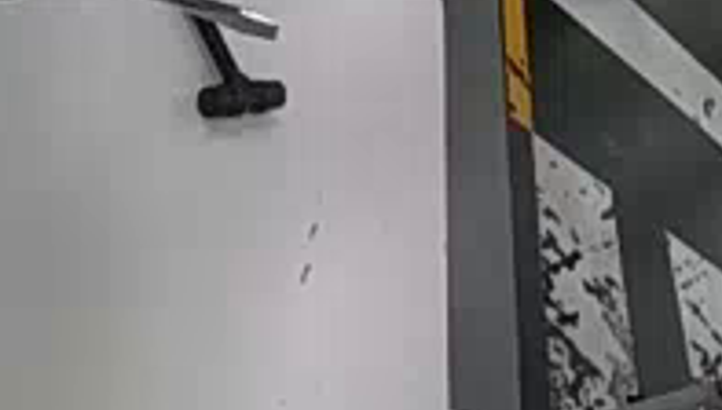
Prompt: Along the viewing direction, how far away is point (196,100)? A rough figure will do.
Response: 55 cm

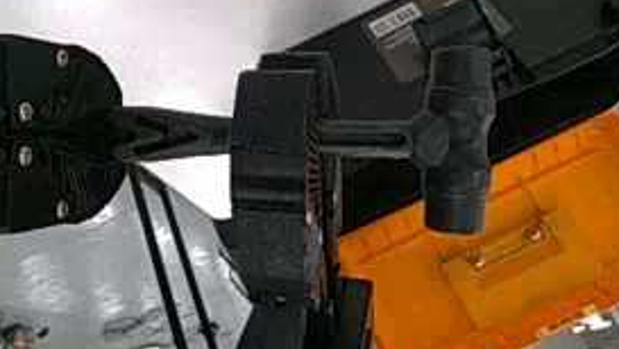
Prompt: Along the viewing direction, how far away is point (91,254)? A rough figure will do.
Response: 238 cm

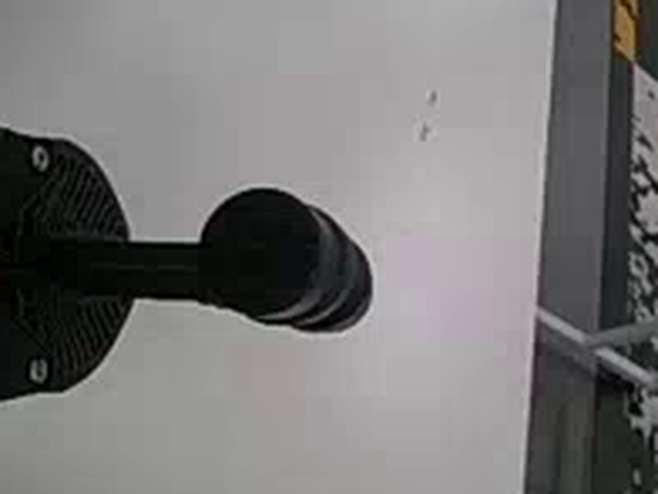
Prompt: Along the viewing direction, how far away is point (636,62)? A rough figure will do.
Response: 237 cm

